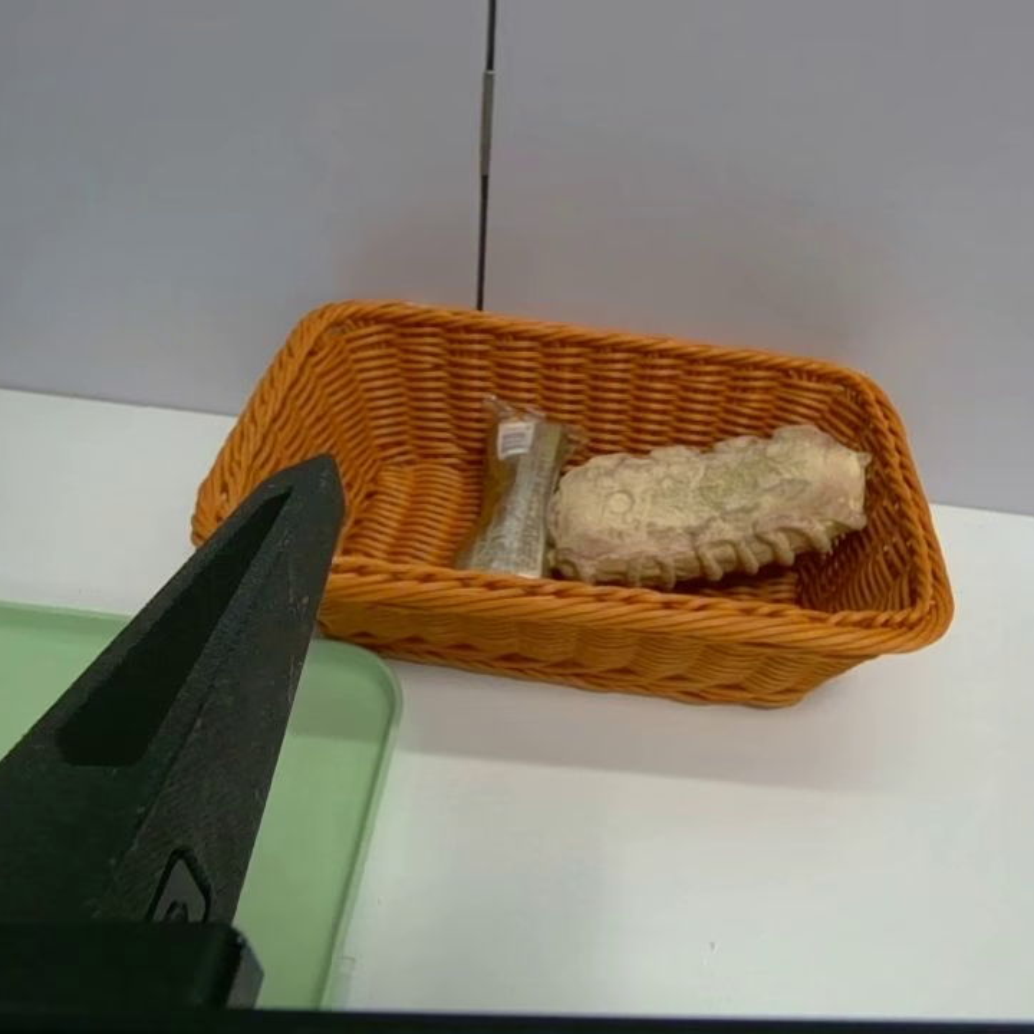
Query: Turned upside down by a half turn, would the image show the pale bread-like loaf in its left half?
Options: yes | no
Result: yes
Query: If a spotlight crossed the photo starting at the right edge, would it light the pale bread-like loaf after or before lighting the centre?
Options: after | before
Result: before
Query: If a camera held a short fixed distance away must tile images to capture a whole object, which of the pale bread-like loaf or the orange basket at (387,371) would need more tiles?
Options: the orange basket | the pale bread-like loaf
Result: the orange basket
